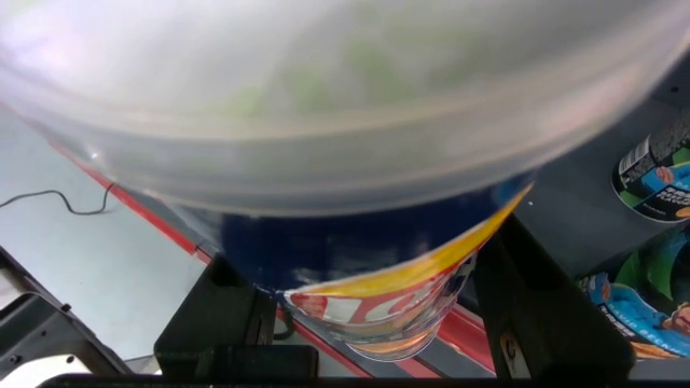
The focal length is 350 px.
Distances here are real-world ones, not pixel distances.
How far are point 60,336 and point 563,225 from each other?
57.7cm

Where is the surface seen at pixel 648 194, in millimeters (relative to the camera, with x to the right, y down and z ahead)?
(241, -1, 276)

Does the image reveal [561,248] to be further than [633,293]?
Yes

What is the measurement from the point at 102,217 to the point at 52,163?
38.0cm

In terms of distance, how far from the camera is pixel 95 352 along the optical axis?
17.34 inches

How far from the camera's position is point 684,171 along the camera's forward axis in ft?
0.808

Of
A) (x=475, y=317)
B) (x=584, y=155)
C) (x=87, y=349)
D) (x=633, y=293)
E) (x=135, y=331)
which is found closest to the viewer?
(x=633, y=293)

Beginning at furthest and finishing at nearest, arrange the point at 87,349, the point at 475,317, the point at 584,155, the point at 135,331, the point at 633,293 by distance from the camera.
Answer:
the point at 135,331
the point at 87,349
the point at 584,155
the point at 475,317
the point at 633,293

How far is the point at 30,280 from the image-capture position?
17.97 inches

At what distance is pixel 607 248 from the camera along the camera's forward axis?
0.280 metres

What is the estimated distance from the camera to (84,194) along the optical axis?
1.389m

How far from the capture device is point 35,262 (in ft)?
4.254

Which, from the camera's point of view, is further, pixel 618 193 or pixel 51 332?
pixel 51 332

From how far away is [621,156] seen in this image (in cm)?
32.2

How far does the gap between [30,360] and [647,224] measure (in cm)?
66.0

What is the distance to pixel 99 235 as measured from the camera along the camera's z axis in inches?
51.82

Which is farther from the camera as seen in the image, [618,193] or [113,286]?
[113,286]

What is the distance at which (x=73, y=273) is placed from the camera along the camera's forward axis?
1270 millimetres

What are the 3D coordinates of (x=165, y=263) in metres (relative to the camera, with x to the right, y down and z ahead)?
(-0.626, 0.241, 1.249)

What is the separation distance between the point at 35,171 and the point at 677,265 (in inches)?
75.64

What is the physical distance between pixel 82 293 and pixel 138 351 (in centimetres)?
31.0

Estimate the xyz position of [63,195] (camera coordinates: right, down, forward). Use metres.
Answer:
(-1.108, -0.001, 1.397)

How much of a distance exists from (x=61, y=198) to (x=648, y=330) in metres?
1.752
